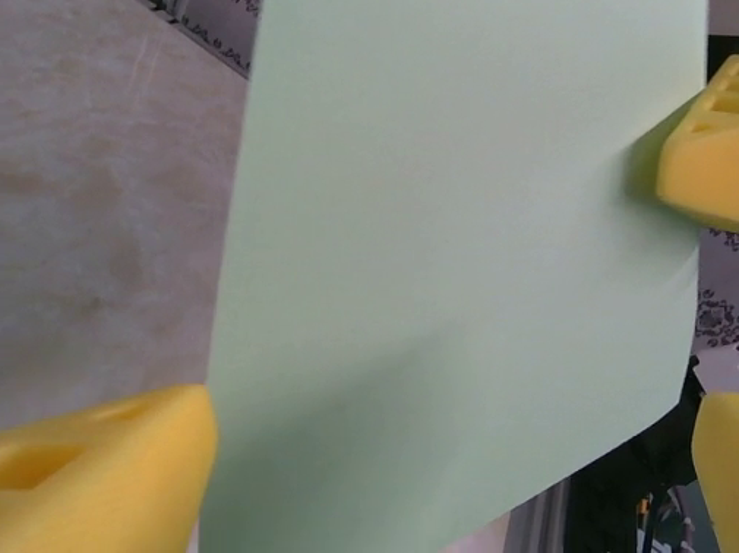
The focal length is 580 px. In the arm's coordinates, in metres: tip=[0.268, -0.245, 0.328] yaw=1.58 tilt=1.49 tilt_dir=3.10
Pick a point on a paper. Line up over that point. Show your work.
Paper: pixel (455, 307)
Going straight down, the gripper lands at: (374, 499)
Error right in the picture ≈ -0.002 m
Error up in the picture ≈ 0.022 m
Picture right, in the arm's axes = (cos(yaw), sin(yaw)) = (cos(1.58), sin(1.58)) = (-0.009, 1.000)
Picture up, in the arm's axes = (-sin(yaw), cos(yaw)) = (-1.000, -0.009)
Move = error right × picture right + error up × picture up = -0.002 × (-0.009, 1.000) + 0.022 × (-1.000, -0.009) = (-0.022, -0.002) m
Target = tip + move = (0.268, -0.245) + (-0.022, -0.002) = (0.246, -0.247) m
Distance to move = √((-0.022)² + (-0.002)²) = 0.022 m
Lined up before the move (within 0.02 m)? 0.022 ≥ 0.02, so no
